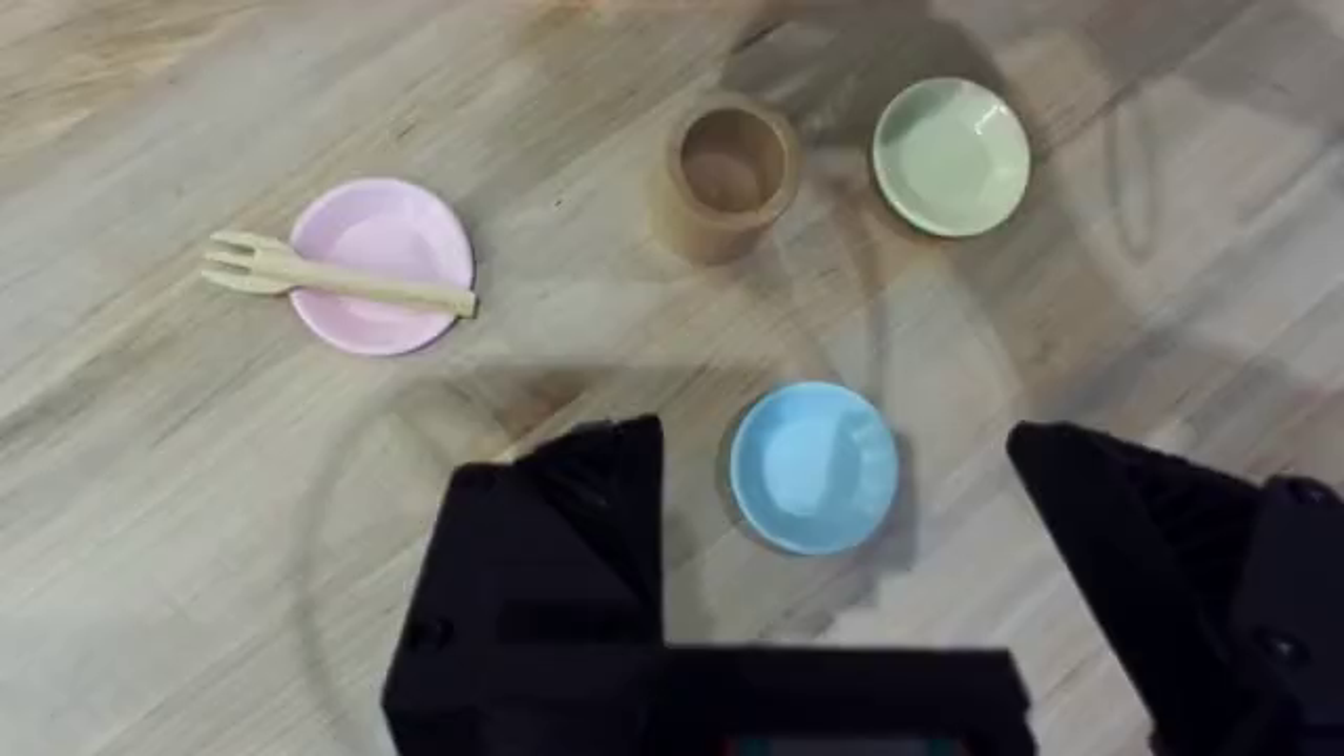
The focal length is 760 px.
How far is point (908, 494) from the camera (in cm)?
36.7
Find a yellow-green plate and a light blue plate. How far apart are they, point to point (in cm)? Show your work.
Yellow-green plate: pixel (954, 156), depth ≈ 38.1 cm
Light blue plate: pixel (811, 467), depth ≈ 35.8 cm
Gap across the image ≈ 17.0 cm
Depth gap = 38.1 − 35.8 = 2.3 cm
Total distance = √(gap across the image² + depth gap²) = √(17.0² + 2.3²) = 17.2 cm
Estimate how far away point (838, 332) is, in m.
0.369
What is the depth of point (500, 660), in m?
0.137
